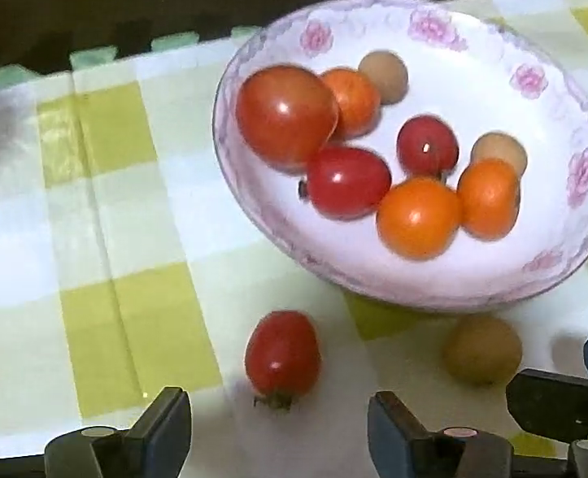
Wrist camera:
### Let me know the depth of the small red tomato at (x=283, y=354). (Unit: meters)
0.201 m

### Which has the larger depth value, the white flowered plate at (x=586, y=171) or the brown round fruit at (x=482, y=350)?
The white flowered plate

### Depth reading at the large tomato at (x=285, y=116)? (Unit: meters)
0.232 m

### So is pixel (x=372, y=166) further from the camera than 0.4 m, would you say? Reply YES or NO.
NO

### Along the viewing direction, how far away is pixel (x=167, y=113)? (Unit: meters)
0.287 m

